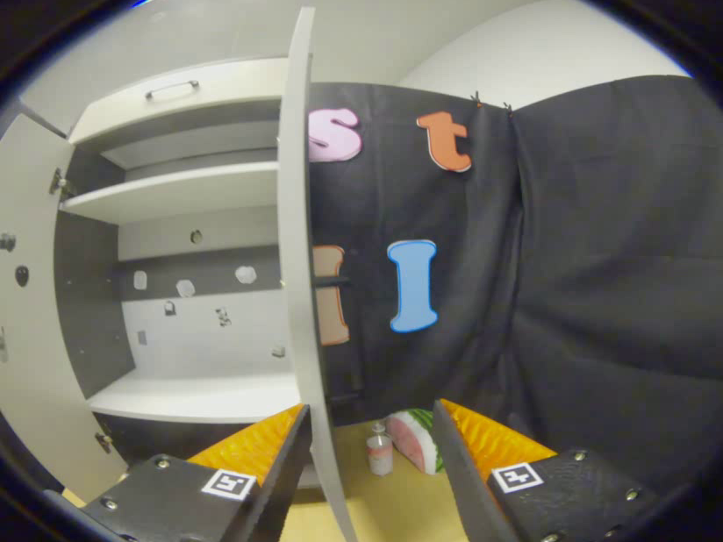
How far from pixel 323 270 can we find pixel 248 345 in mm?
247

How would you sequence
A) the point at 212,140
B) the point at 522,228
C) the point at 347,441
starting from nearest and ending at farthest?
1. the point at 212,140
2. the point at 347,441
3. the point at 522,228

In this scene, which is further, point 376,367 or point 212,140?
point 376,367

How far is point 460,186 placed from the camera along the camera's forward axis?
2.350 feet

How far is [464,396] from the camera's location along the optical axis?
71.8 centimetres

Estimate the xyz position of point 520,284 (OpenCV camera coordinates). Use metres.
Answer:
(0.447, 0.036, 0.697)

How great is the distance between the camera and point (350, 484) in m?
0.436

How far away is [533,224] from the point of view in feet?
2.203

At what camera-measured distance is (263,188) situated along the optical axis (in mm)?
410

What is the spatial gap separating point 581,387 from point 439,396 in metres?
0.405

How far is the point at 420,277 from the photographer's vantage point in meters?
0.691

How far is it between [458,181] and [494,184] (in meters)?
0.110

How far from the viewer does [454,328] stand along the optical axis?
692 mm

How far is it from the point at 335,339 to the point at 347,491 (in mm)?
403

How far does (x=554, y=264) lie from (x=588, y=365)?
30.5 centimetres

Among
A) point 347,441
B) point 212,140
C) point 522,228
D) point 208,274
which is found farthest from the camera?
point 522,228

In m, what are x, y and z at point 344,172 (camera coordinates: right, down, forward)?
(-0.043, -0.278, 0.655)

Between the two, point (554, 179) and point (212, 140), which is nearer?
point (212, 140)

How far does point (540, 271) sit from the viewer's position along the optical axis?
640 mm

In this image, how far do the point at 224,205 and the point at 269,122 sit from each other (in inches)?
7.88

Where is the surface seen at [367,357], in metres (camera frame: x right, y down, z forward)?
(0.014, 0.243, 0.665)

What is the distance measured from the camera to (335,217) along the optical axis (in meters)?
0.648

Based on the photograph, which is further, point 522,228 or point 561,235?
point 522,228
